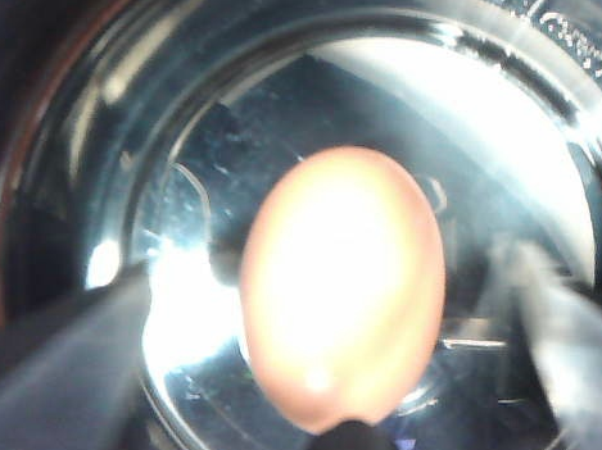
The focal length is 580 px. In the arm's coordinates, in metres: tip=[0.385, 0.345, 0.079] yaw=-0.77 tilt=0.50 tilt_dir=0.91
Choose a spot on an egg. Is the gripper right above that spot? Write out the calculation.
Egg: pixel (343, 283)
Where the gripper would land: (343, 271)
Error right in the picture ≈ 0.001 m
Error up in the picture ≈ 0.000 m
Picture right, in the arm's axes = (cos(yaw), sin(yaw)) = (cos(-0.77), sin(-0.77)) = (0.718, -0.696)
Picture up, in the arm's axes = (-sin(yaw), cos(yaw)) = (0.696, 0.718)
Move = error right × picture right + error up × picture up = 0.001 × (0.718, -0.696) + 0.000 × (0.696, 0.718) = (0.001, -0.001) m
Target = tip + move = (0.385, 0.345) + (0.001, -0.001) = (0.386, 0.344) m
Distance to move = √(0.001² + (-0.001)²) = 0.001 m
Lined up (within 0.02 m)? 0.001 < 0.02, so yes
